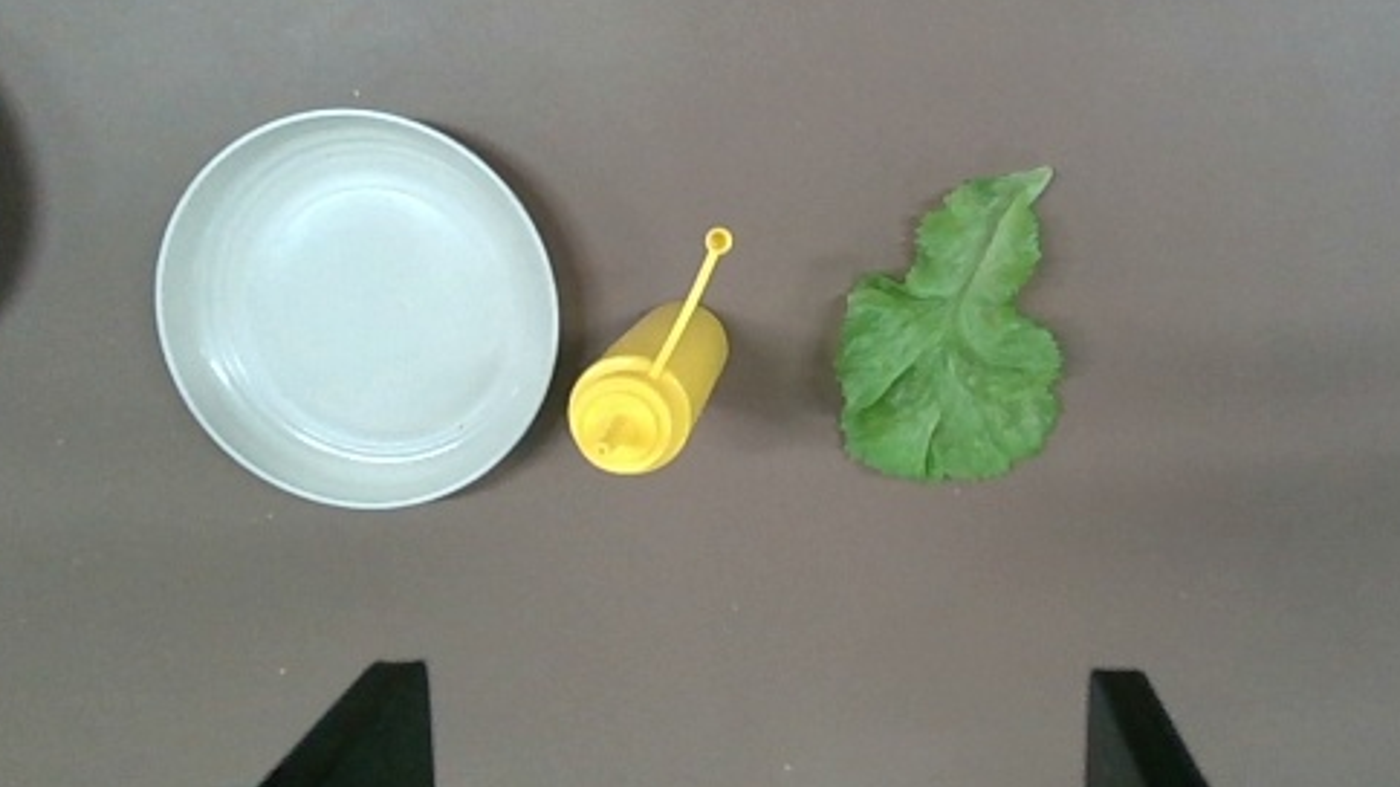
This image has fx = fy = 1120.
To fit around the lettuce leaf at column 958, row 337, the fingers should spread 9.7 cm.
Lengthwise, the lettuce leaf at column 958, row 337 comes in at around 14.0 cm.
